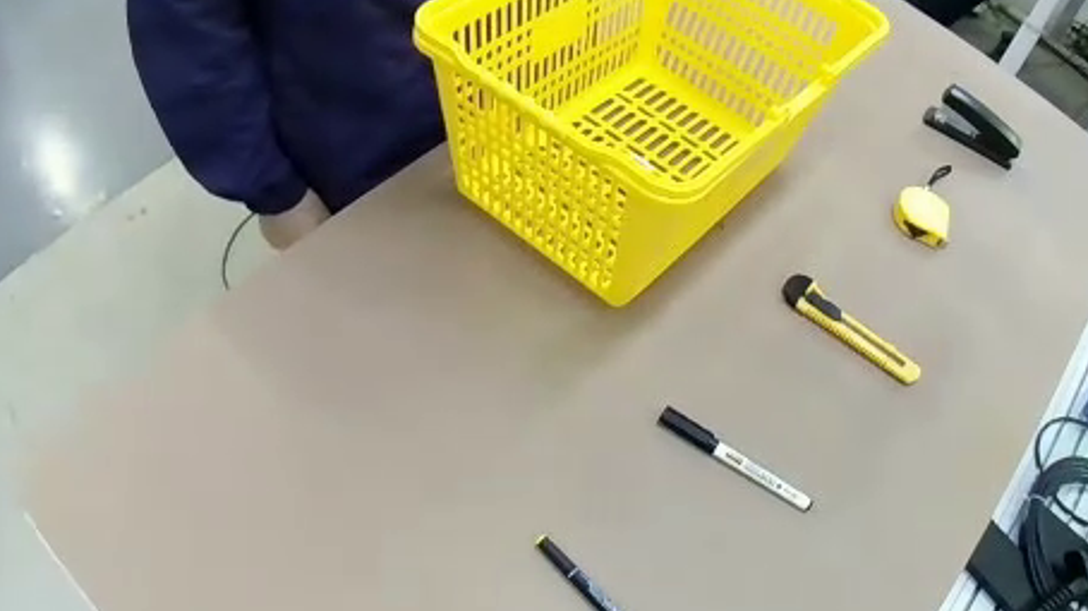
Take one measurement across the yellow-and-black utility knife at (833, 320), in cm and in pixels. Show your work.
Real size ~ 14.3 cm
Opposite edges: (787, 282), (911, 384)
Size in pixels = sqrt((911 - 787)**2 + (384 - 282)**2) = 161 px
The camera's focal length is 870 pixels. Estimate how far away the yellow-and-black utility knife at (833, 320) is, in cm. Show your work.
Depth = focal length * real size / size in pixels = 870 * 14.3 / 161 = 77.3 cm
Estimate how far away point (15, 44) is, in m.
1.946
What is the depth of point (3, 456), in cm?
143.0
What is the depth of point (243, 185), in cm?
75.2
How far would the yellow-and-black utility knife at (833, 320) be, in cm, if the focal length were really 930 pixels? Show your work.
Depth = focal length * real size / size in pixels = 930 * 14.3 / 161 = 82.6 cm
